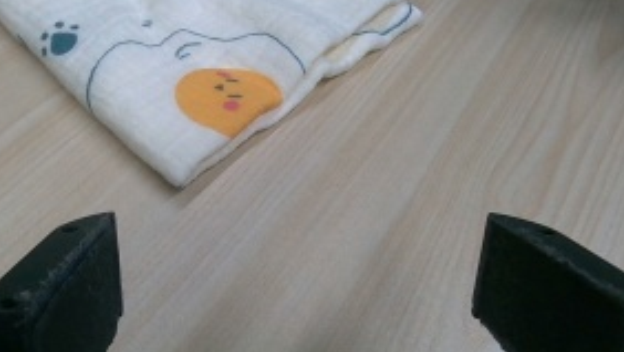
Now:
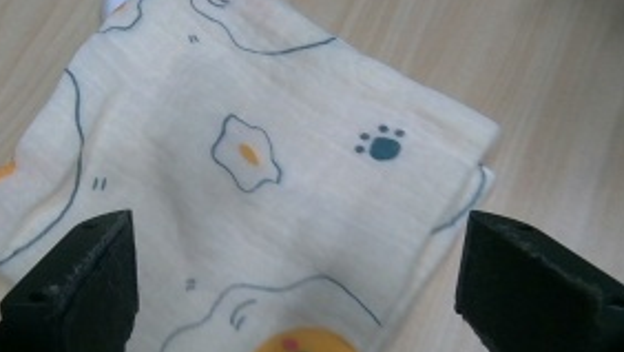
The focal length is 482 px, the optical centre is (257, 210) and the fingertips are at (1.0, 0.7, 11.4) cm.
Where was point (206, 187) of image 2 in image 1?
out of view
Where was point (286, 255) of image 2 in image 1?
[234, 18]
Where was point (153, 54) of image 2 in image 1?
out of view
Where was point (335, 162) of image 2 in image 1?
out of view
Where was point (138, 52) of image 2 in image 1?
out of view
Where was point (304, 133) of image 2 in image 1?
out of view
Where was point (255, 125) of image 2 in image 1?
out of view
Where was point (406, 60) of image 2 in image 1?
out of view
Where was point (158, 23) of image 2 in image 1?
out of view
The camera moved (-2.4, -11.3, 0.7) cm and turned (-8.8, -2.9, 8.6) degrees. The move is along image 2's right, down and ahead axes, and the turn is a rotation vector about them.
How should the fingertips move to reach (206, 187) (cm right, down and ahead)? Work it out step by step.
Match in image 1: out of view, so can't triangulate
Estimated depth ≈ 17.7 cm
Right of the camera = (x - centre x) × depth / focal length = (206 - 257) × 17.7 / 482 = -1.9 cm
Down from the camera = (y - centre y) × depth / focal length = (187 - 210) × 17.7 / 482 = -0.8 cm
Offset = (right, down, depth) - fingertips = (-1.9, -0.8, 17.7) - (1.0, 0.7, 11.4) = (-2.9, -1.5, 6.3) cm
Would closing now pinch that exact spot? no
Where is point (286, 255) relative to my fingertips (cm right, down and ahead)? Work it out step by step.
Match in image 1: (234, 18)
Lens distortion: small
With the camera's turn undone = (234, 18) rotated by (8.8, 2.9, -8.6) degrees = (221, -69)
Shift in y = -69 - 255 = -324 px
Pixels from centre = -69 - 210 = -279 px
Depth = (focal length × move down - pixels from centre × move ahead) / shift = (482 × (-11.3) - (-279) × 0.7) / (-324) = (-5446.6 - (-195.3)) / (-324) = -5251.3 / (-324) = 16.2 cm
Right of the camera = (x - centre x) × depth / focal length = (286 - 257) × 16.2 / 482 = 1.0 cm
Down from the camera = (y - centre y) × depth / focal length = (255 - 210) × 16.2 / 482 = 1.5 cm
Offset = (right, down, depth) - fingertips = (1.0, 1.5, 16.2) - (1.0, 0.7, 11.4) = (0.0, 0.8, 4.8) cm
Would closing now pinch that exact spot? no
